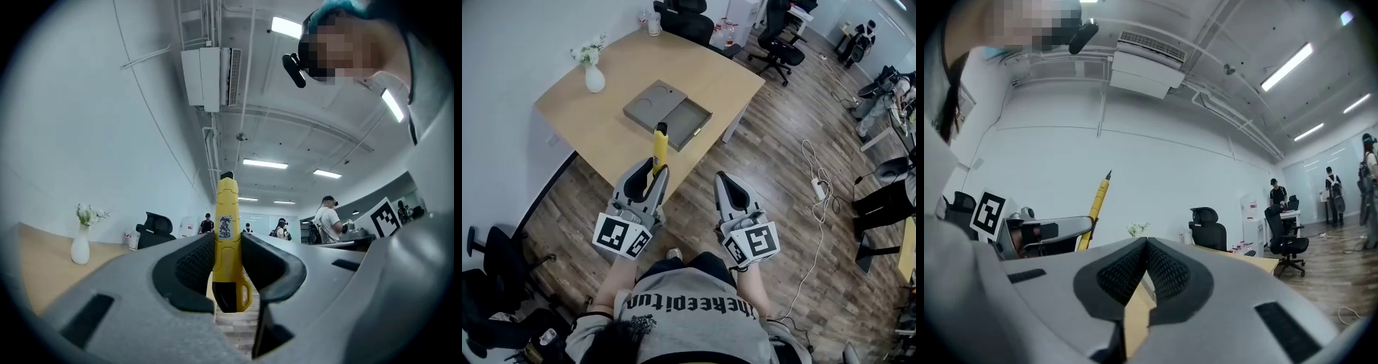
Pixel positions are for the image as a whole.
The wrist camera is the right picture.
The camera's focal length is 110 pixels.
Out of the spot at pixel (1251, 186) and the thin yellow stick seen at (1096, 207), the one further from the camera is the spot at pixel (1251, 186).
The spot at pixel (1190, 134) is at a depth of 1.84 meters.
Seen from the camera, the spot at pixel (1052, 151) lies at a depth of 1.03 meters.
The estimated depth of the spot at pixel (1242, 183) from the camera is 2.04 meters.
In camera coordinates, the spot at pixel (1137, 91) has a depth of 1.46 meters.
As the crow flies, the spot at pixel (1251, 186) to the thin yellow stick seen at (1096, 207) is 3.14 meters.
